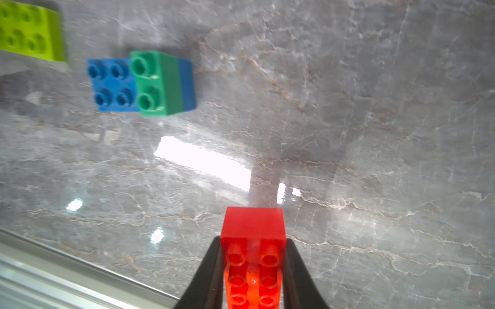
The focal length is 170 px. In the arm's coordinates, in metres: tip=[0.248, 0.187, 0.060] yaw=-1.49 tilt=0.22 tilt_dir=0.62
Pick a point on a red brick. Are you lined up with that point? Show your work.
Red brick: at (253, 227)
Where the gripper would land: (253, 248)
Offset right in the picture: about 0.000 m
Offset up in the picture: about 0.015 m
Picture right, in the arm's axes = (cos(yaw), sin(yaw)) = (cos(-1.49), sin(-1.49)) = (0.081, -0.997)
Picture up, in the arm's axes = (-sin(yaw), cos(yaw)) = (0.997, 0.081)
Move = offset right * picture right + offset up * picture up = 0.000 * (0.081, -0.997) + 0.015 * (0.997, 0.081) = (0.015, 0.001) m
Target = tip + move = (0.248, 0.187) + (0.015, 0.001) = (0.263, 0.188) m
Distance to move = sqrt(0.015^2 + 0.001^2) = 0.015 m
Lined up (within 0.02 m)? 0.015 < 0.02, so yes
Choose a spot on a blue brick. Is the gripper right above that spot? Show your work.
Blue brick: at (112, 85)
Where the gripper would land: (253, 248)
Offset right in the picture: about -0.100 m
Offset up in the picture: about 0.081 m
Picture right, in the arm's axes = (cos(yaw), sin(yaw)) = (cos(-1.49), sin(-1.49)) = (0.081, -0.997)
Picture up, in the arm's axes = (-sin(yaw), cos(yaw)) = (0.997, 0.081)
Move = offset right * picture right + offset up * picture up = -0.100 * (0.081, -0.997) + 0.081 * (0.997, 0.081) = (0.073, 0.106) m
Target = tip + move = (0.248, 0.187) + (0.073, 0.106) = (0.321, 0.293) m
Distance to move = sqrt(0.073^2 + 0.106^2) = 0.129 m
Lined up (within 0.02 m)? 0.129 >= 0.02, so no
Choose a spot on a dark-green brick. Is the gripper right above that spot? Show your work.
Dark-green brick: at (155, 83)
Where the gripper would land: (253, 248)
Offset right in the picture: about -0.055 m
Offset up in the picture: about 0.081 m
Picture right, in the arm's axes = (cos(yaw), sin(yaw)) = (cos(-1.49), sin(-1.49)) = (0.081, -0.997)
Picture up, in the arm's axes = (-sin(yaw), cos(yaw)) = (0.997, 0.081)
Move = offset right * picture right + offset up * picture up = -0.055 * (0.081, -0.997) + 0.081 * (0.997, 0.081) = (0.076, 0.061) m
Target = tip + move = (0.248, 0.187) + (0.076, 0.061) = (0.324, 0.248) m
Distance to move = sqrt(0.076^2 + 0.061^2) = 0.097 m
Lined up (within 0.02 m)? 0.097 >= 0.02, so no
